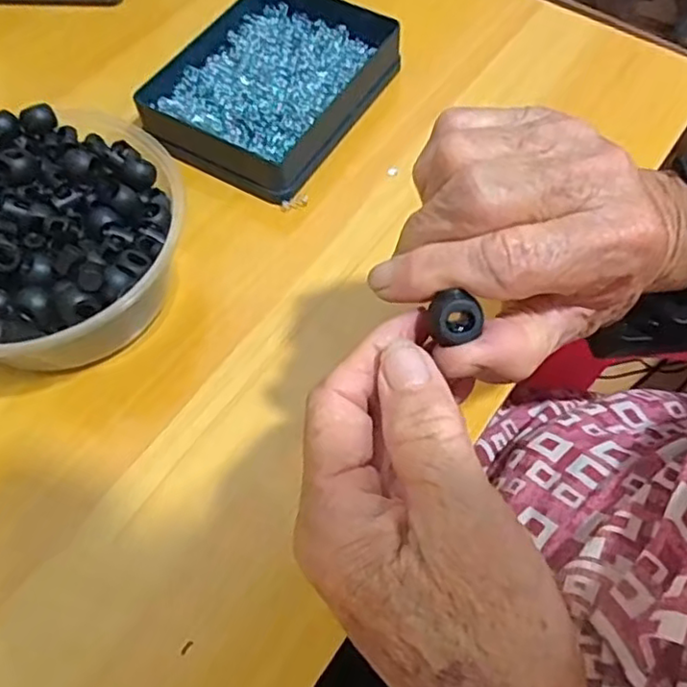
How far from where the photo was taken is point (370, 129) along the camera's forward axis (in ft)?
1.370

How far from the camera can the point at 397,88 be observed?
429mm

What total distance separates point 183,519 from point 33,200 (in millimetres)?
166

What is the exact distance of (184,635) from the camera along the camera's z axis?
10.85 inches

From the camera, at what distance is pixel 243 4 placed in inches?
17.63

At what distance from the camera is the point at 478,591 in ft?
0.515

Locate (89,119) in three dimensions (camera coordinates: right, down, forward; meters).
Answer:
(-0.175, -0.155, 0.463)

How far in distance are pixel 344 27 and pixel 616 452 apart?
32.3 centimetres

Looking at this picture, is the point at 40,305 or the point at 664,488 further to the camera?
the point at 40,305

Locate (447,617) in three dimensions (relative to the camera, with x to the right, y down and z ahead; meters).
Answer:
(0.025, 0.067, 0.157)

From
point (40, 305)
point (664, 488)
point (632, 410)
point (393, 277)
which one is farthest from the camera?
point (632, 410)

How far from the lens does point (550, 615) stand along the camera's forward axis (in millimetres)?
157

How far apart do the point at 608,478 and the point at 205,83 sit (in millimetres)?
332

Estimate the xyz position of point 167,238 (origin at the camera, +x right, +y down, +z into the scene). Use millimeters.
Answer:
(-85, -51, 322)

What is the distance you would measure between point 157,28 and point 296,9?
0.370 feet

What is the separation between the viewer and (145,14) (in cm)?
49.2

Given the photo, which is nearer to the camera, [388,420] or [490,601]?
[490,601]

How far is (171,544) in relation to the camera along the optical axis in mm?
296

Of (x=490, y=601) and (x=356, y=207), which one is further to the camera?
(x=356, y=207)

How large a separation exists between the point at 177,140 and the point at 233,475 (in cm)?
20.8

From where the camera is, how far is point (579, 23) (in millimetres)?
461

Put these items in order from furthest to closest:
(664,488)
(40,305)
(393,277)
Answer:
(40,305) > (664,488) > (393,277)

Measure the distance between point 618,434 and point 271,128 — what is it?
0.885ft
